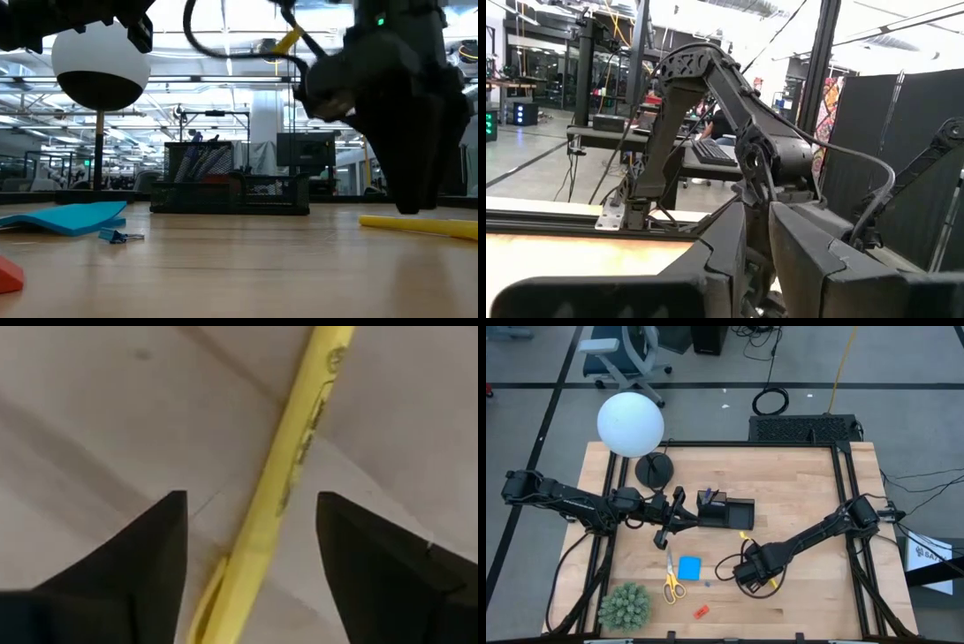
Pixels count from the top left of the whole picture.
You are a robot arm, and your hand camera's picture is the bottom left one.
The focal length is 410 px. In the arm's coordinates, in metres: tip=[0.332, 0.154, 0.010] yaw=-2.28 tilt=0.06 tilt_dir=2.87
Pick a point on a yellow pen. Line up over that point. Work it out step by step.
Yellow pen: pixel (292, 465)
Going straight down, the gripper lands at: (244, 478)
Offset right in the picture ≈ 0.012 m
Offset up in the picture ≈ 0.009 m
Picture right, in the arm's axes = (cos(yaw), sin(yaw)) = (cos(-2.28), sin(-2.28)) = (-0.651, -0.759)
Picture up, in the arm's axes = (-sin(yaw), cos(yaw)) = (0.759, -0.651)
Move = offset right × picture right + offset up × picture up = 0.012 × (-0.651, -0.759) + 0.009 × (0.759, -0.651) = (-0.001, -0.015) m
New position = tip + move = (0.332, 0.154) + (-0.001, -0.015) = (0.331, 0.139) m
Length of the move = √((-0.001)² + (-0.015)²) = 0.015 m
Lined up before moving (within 0.02 m)? 0.015 < 0.02, so yes
